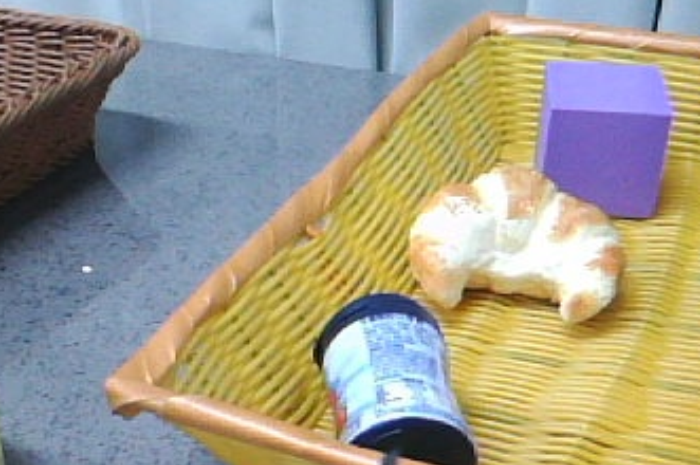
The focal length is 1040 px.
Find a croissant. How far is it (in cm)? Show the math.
Position in the image: (502, 231)
Edge pixels: (412, 225), (622, 253)
Apparent size = √((622 − 412)² + (253 − 225)²) = 212 px
Real size ≈ 9.4 cm
Distance = focal length × real size ÷ apparent size = 1040 × 9.4 ÷ 212 = 46.1 cm
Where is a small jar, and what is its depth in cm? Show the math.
Position in the image: (381, 351)
Edge pixels: (333, 409), (447, 375)
Apparent size = √((447 − 333)² + (409 − 375)²) = 119 px
Real size ≈ 4.1 cm
Distance = focal length × real size ÷ apparent size = 1040 × 4.1 ÷ 119 = 35.8 cm
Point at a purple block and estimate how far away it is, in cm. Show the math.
Position in the image: (605, 108)
Edge pixels: (539, 131), (668, 145)
Apparent size = √((668 − 539)² + (145 − 131)²) = 130 px
Real size ≈ 6.3 cm
Distance = focal length × real size ÷ apparent size = 1040 × 6.3 ÷ 130 = 50.4 cm
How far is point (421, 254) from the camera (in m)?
0.463
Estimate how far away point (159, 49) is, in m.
0.811
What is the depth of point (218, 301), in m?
0.378
